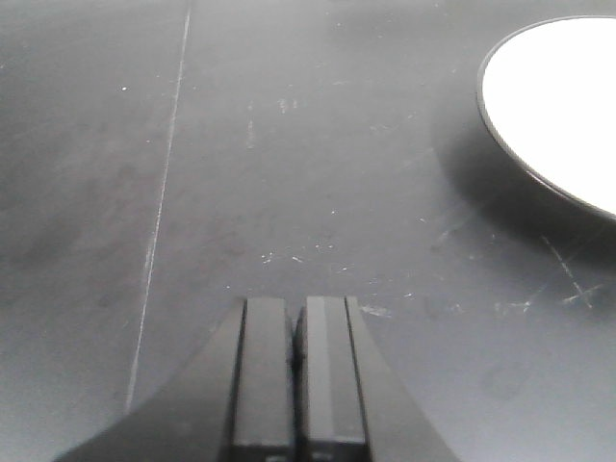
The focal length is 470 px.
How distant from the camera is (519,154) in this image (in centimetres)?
31.9

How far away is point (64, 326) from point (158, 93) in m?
0.235

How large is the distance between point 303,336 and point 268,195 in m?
0.281

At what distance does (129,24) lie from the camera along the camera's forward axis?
531mm

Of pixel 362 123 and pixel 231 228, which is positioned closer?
pixel 231 228

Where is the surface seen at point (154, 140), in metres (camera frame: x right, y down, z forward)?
(-0.124, -0.061, 0.418)

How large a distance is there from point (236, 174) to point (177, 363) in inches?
6.13

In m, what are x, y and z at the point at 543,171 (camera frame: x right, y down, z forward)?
(0.158, -0.025, 0.309)

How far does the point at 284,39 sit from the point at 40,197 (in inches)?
10.94

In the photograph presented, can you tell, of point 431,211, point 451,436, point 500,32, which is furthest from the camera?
point 500,32

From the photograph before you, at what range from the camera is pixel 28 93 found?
1.532 ft

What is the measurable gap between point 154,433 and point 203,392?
1.2 cm

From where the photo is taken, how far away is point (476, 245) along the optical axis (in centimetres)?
33.3

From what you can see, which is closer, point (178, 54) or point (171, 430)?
point (171, 430)

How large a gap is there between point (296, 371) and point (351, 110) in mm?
361

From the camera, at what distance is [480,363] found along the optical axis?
0.285m

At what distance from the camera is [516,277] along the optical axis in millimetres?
317

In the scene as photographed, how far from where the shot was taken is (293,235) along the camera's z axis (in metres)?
0.349

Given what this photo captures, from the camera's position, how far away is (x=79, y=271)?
0.341m

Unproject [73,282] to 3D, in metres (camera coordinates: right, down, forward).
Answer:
(-0.156, 0.051, 0.336)

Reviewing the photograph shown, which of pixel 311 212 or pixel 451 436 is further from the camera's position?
pixel 311 212

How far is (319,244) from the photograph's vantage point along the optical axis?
0.342m

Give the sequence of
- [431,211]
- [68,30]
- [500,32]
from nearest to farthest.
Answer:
[431,211] → [500,32] → [68,30]
